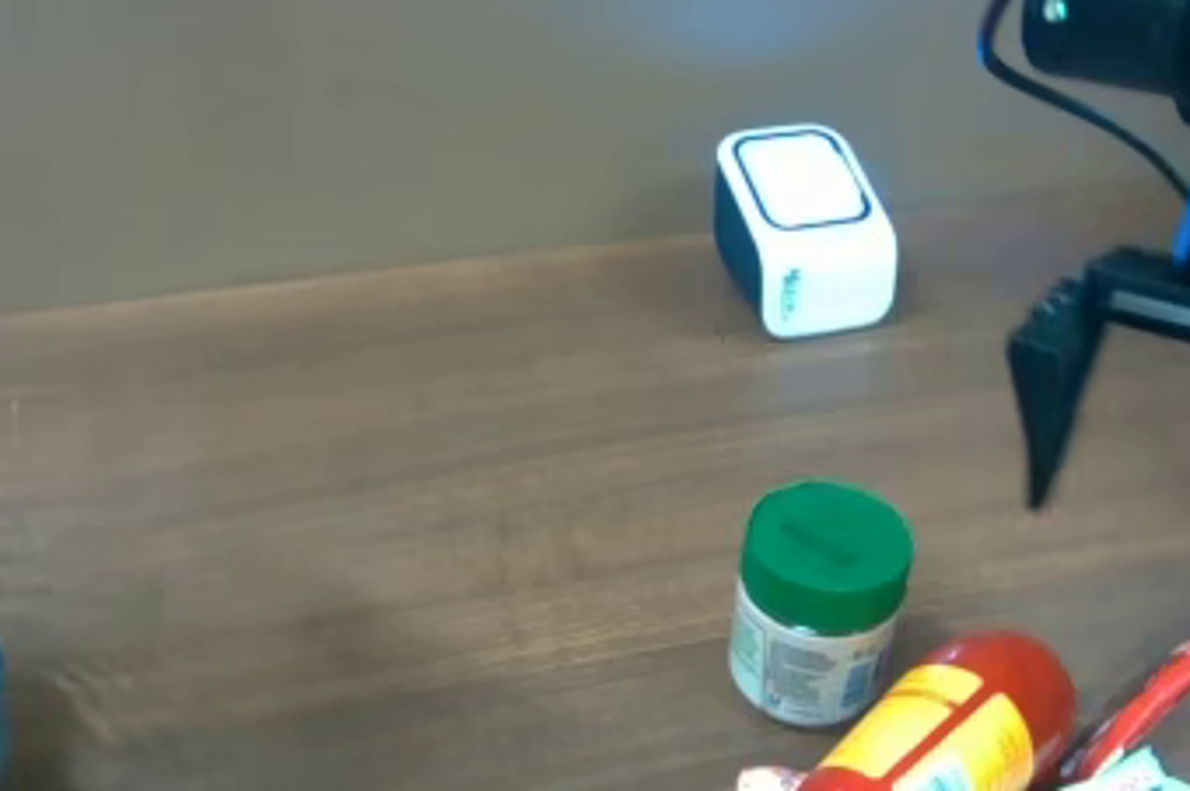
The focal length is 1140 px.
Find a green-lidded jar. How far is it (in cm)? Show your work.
Pixel: (827, 561)
Edges: (781, 720), (847, 484)
Size in the image = √((847 - 781)² + (720 - 484)²) = 245 px
Physical size ≈ 10.1 cm
Distance = focal length × physical size / size in the image = 1140 × 10.1 / 245 = 47.0 cm
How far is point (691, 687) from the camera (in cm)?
49.6
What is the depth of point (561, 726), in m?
0.480
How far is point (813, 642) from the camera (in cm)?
44.4
